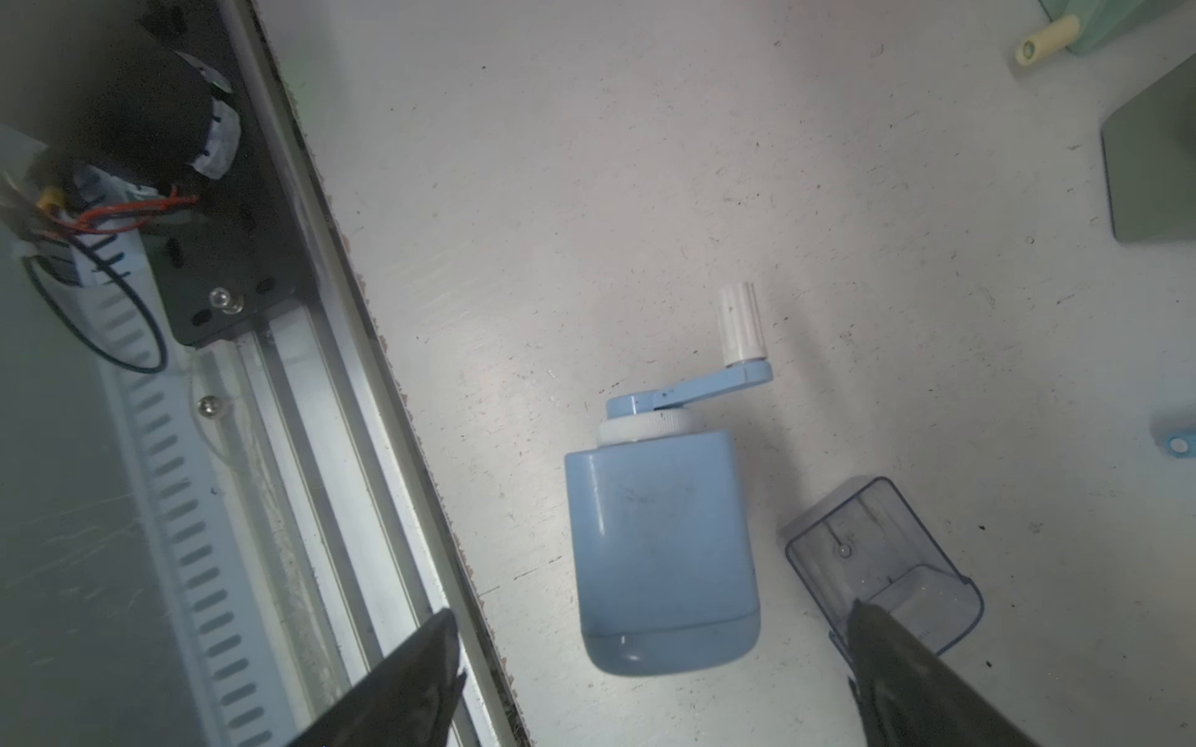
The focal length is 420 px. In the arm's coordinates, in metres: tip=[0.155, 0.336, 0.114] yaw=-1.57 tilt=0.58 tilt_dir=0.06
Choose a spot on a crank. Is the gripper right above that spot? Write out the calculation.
Crank: pixel (712, 386)
Spot straight below the gripper: (634, 525)
Offset right in the picture ≈ 0.024 m
Offset up in the picture ≈ 0.054 m
Picture right, in the arm's axes = (cos(yaw), sin(yaw)) = (cos(-1.57), sin(-1.57)) = (0.001, -1.000)
Picture up, in the arm's axes = (-sin(yaw), cos(yaw)) = (1.000, 0.001)
Move = offset right × picture right + offset up × picture up = 0.024 × (0.001, -1.000) + 0.054 × (1.000, 0.001) = (0.054, -0.024) m
Goal = tip + move = (0.155, 0.336) + (0.054, -0.024) = (0.209, 0.312) m
Distance to move = √(0.054² + (-0.024)²) = 0.059 m
Lined up (within 0.02 m)? 0.059 ≥ 0.02, so no
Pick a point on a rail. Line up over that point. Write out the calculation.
Rail: pixel (337, 452)
Spot straight below the gripper: (634, 525)
Offset right in the picture ≈ -0.147 m
Offset up in the picture ≈ 0.030 m
Picture right, in the arm's axes = (cos(yaw), sin(yaw)) = (cos(-1.57), sin(-1.57)) = (0.001, -1.000)
Picture up, in the arm's axes = (-sin(yaw), cos(yaw)) = (1.000, 0.001)
Move = offset right × picture right + offset up × picture up = -0.147 × (0.001, -1.000) + 0.030 × (1.000, 0.001) = (0.030, 0.147) m
Goal = tip + move = (0.155, 0.336) + (0.030, 0.147) = (0.185, 0.483) m
Distance to move = √(0.030² + 0.147²) = 0.150 m
Lined up before the move (within 0.02 m)? 0.150 ≥ 0.02, so no
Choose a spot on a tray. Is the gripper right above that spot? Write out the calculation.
Tray: pixel (868, 550)
Spot straight below the gripper: (634, 525)
Offset right in the picture ≈ 0.106 m
Offset up in the picture ≈ -0.008 m
Picture right, in the arm's axes = (cos(yaw), sin(yaw)) = (cos(-1.57), sin(-1.57)) = (0.001, -1.000)
Picture up, in the arm's axes = (-sin(yaw), cos(yaw)) = (1.000, 0.001)
Move = offset right × picture right + offset up × picture up = 0.106 × (0.001, -1.000) + (-0.008) × (1.000, 0.001) = (-0.008, -0.106) m
Goal = tip + move = (0.155, 0.336) + (-0.008, -0.106) = (0.147, 0.230) m
Distance to move = √((-0.008)² + (-0.106)²) = 0.106 m
Lined up (within 0.02 m)? 0.106 ≥ 0.02, so no
